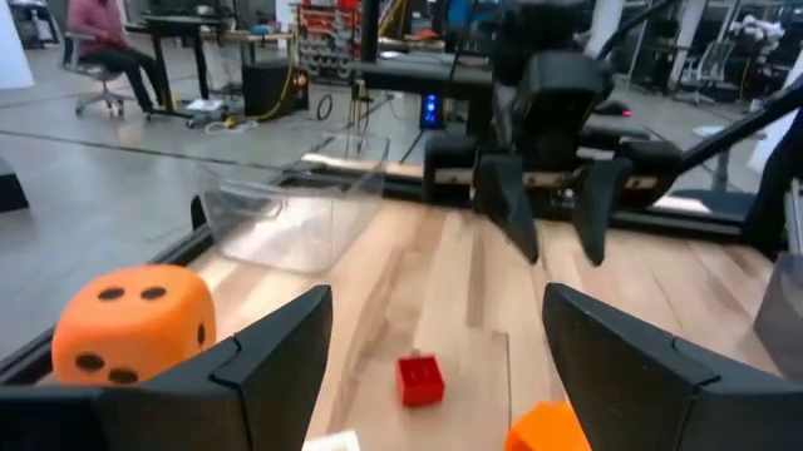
1. What is the current distance between the fingertips and the orange die at column 134, row 326?
24.3 cm
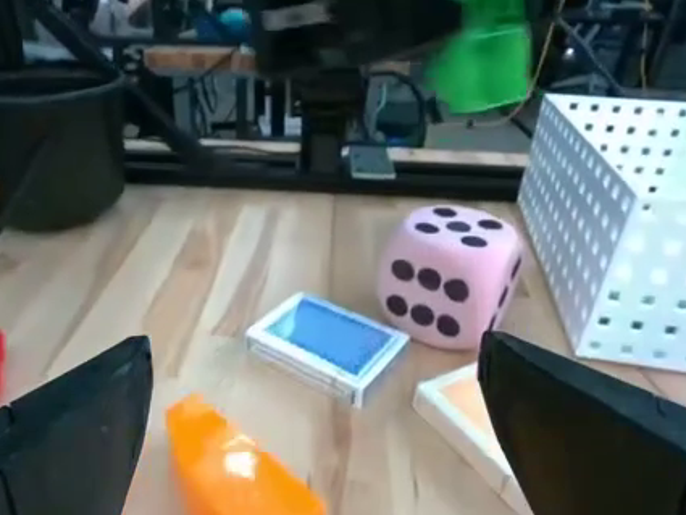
2. What is the current distance between the fingertips and the pink die at column 451, row 260?
24.9 cm
